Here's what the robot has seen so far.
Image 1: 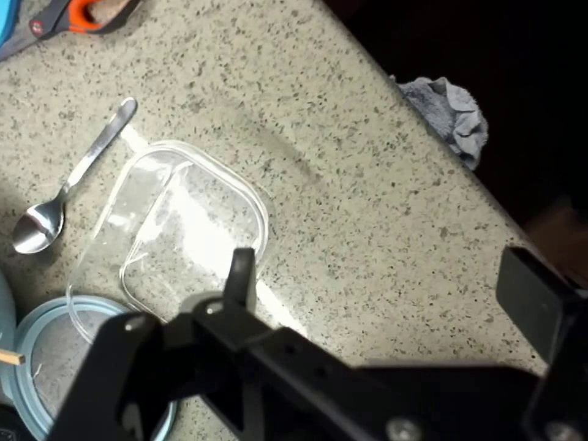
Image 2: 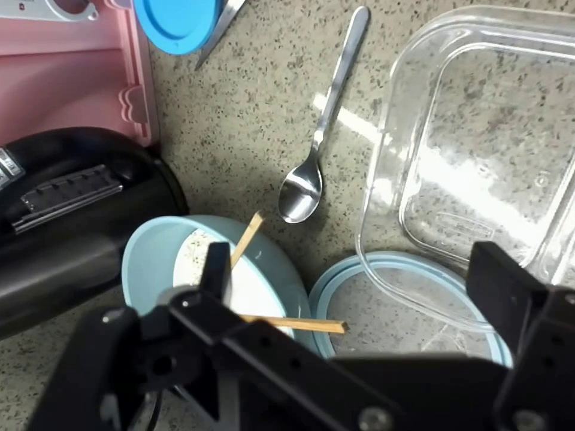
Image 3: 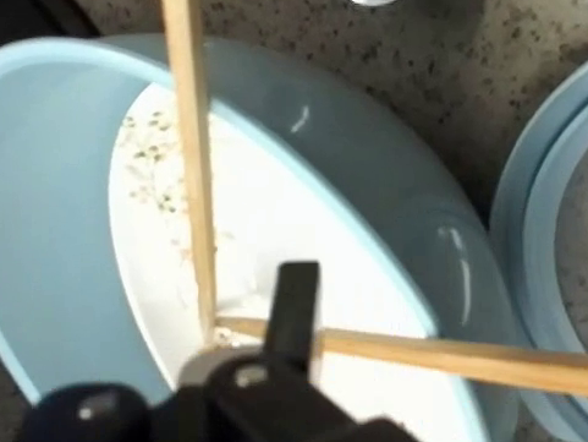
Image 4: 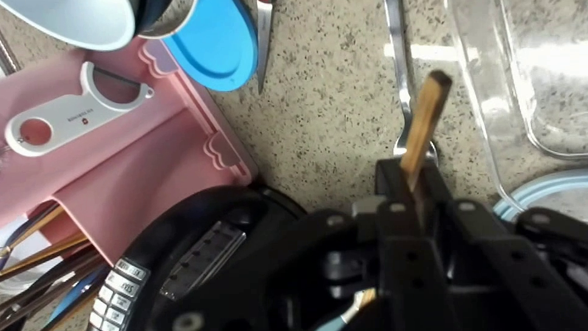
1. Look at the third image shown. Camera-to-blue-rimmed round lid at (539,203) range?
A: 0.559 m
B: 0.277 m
B: 0.277 m
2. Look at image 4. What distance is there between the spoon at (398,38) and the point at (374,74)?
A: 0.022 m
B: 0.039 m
B: 0.039 m
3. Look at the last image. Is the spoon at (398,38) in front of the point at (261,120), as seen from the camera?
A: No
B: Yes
B: Yes
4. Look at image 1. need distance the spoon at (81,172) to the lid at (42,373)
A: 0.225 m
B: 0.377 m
A: 0.225 m
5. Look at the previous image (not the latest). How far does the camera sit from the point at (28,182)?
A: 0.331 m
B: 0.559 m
A: 0.331 m
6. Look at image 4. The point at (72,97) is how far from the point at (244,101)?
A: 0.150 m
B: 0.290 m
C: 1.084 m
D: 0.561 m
A: 0.150 m
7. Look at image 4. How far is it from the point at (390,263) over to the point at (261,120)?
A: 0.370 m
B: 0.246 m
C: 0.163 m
A: 0.370 m
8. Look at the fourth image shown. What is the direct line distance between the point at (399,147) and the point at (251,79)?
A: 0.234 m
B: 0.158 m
B: 0.158 m
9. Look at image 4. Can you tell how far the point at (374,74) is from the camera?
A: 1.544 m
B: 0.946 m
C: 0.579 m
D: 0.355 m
D: 0.355 m
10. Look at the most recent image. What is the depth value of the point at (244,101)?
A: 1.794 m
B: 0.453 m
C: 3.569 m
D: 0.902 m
B: 0.453 m
